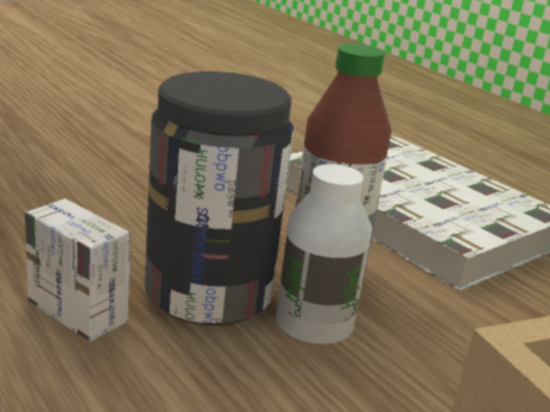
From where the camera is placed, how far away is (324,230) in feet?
1.495

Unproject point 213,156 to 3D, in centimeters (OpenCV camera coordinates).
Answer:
(-3.5, -2.8, 43.3)

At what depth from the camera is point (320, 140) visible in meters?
0.500

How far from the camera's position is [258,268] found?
0.479m

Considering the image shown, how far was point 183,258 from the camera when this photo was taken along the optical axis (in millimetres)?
465

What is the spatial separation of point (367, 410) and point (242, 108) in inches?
7.22

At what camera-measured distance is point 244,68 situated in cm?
103.8

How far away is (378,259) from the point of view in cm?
59.6

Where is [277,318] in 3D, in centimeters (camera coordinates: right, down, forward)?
(0.1, 7.4, 50.1)

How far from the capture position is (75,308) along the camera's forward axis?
45.8cm

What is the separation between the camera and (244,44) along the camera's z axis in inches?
45.42

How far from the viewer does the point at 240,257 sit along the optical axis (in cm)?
46.6

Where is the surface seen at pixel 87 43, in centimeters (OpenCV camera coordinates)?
(-26.3, -22.8, 107.1)
